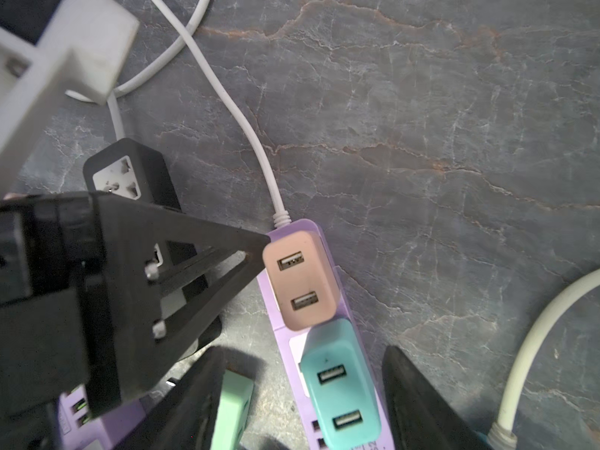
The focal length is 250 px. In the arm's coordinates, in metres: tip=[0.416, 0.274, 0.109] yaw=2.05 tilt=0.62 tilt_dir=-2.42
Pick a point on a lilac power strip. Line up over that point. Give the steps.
Lilac power strip: at (291, 339)
Where the gripper would land: (307, 337)
Offset right in the picture ≈ -0.015 m
Offset up in the picture ≈ -0.014 m
Picture right, in the arm's axes = (cos(yaw), sin(yaw)) = (cos(2.05), sin(2.05)) = (-0.461, 0.887)
Picture up, in the arm's axes = (-sin(yaw), cos(yaw)) = (-0.887, -0.461)
Move = offset right × picture right + offset up × picture up = -0.015 × (-0.461, 0.887) + (-0.014) × (-0.887, -0.461) = (0.019, -0.007) m
Target = tip + move = (0.416, 0.274) + (0.019, -0.007) = (0.435, 0.267) m
Length of the move = √(0.019² + (-0.007)²) = 0.02025 m
Lined up before moving (within 0.02 m)? 0.02025 ≥ 0.02, so no
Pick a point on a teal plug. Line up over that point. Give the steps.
Teal plug: at (333, 368)
Where the gripper would land: (307, 337)
Offset right in the picture ≈ 0.013 m
Offset up in the picture ≈ -0.010 m
Picture right, in the arm's axes = (cos(yaw), sin(yaw)) = (cos(2.05), sin(2.05)) = (-0.461, 0.887)
Picture up, in the arm's axes = (-sin(yaw), cos(yaw)) = (-0.887, -0.461)
Move = offset right × picture right + offset up × picture up = 0.013 × (-0.461, 0.887) + (-0.010) × (-0.887, -0.461) = (0.003, 0.016) m
Target = tip + move = (0.416, 0.274) + (0.003, 0.016) = (0.419, 0.290) m
Length of the move = √(0.003² + 0.016²) = 0.016 m
Lined up before moving (within 0.02 m)? 0.016 < 0.02, so yes
